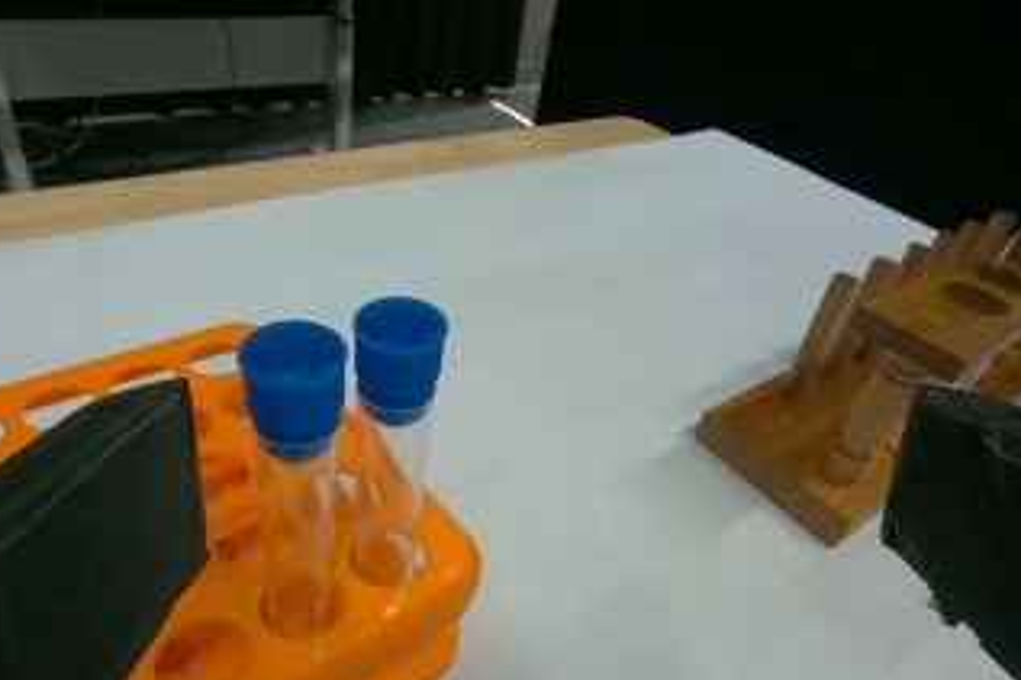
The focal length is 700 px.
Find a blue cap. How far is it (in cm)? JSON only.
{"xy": [294, 352], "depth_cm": 11.2}
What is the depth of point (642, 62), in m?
1.298
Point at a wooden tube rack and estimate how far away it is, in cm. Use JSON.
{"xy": [945, 320], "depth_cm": 21.9}
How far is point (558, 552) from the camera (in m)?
0.234
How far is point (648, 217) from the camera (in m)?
0.459
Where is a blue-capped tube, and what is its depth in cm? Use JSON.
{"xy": [397, 323], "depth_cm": 12.5}
